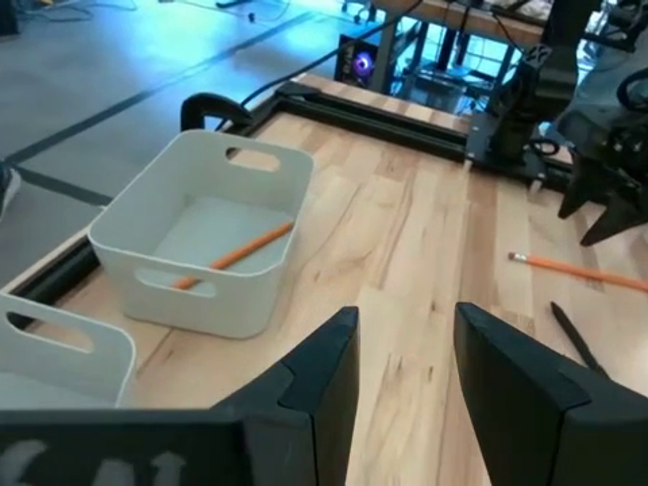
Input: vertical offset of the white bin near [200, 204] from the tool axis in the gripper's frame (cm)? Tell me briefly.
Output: It's 6.4 cm down.
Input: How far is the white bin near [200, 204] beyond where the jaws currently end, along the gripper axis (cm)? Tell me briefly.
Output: Approximately 36.9 cm.
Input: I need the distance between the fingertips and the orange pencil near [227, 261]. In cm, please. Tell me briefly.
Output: 33.6 cm from the fingertips.
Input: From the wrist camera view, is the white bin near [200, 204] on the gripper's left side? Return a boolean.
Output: true
